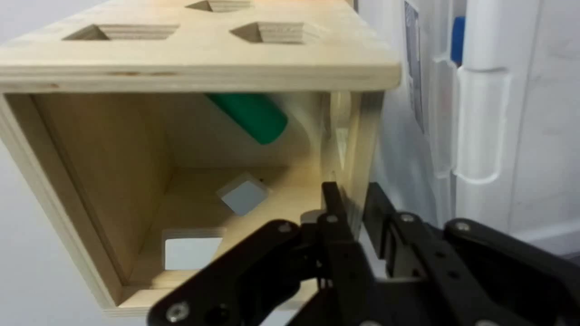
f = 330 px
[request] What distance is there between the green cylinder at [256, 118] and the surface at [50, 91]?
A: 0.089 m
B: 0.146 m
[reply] B
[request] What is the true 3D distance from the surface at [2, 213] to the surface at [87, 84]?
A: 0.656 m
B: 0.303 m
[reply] B
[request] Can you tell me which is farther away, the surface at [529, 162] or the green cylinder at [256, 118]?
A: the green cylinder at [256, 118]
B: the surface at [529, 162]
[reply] A
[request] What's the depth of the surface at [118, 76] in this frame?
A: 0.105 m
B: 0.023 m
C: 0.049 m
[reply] A
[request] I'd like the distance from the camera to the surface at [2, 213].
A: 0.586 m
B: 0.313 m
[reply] B
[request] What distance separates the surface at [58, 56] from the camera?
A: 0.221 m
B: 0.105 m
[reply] B
